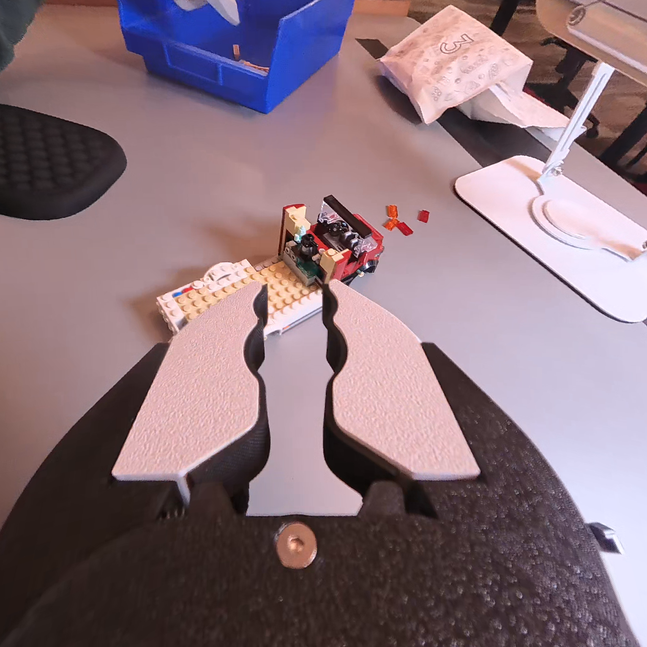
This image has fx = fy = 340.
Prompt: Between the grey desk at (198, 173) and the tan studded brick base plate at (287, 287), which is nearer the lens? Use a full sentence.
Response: Depth-wise, of the tan studded brick base plate at (287, 287) and the grey desk at (198, 173), the nearer is the tan studded brick base plate.

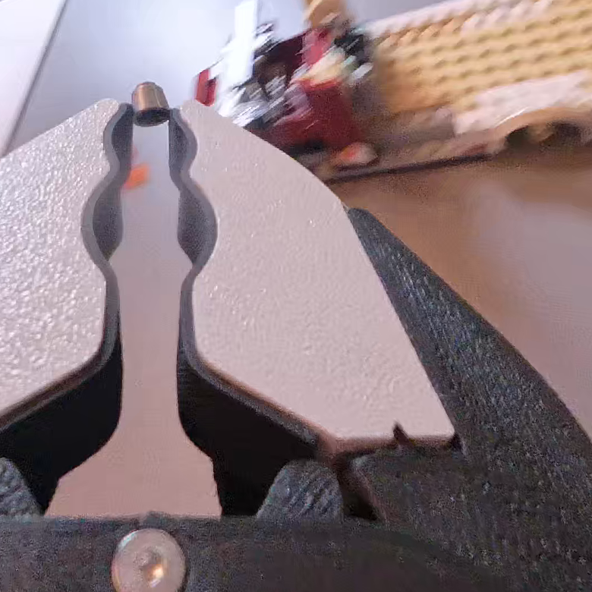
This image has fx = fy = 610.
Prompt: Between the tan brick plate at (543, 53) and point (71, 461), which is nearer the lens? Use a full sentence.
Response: Depth-wise, of point (71, 461) and the tan brick plate at (543, 53), the nearer is point (71, 461).

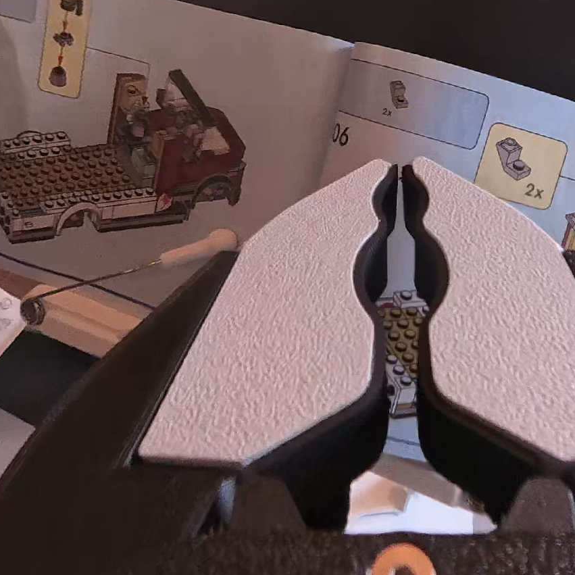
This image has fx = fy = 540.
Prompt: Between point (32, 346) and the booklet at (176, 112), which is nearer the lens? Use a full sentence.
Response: Depth-wise, of the booklet at (176, 112) and point (32, 346), the nearer is the booklet at (176, 112).

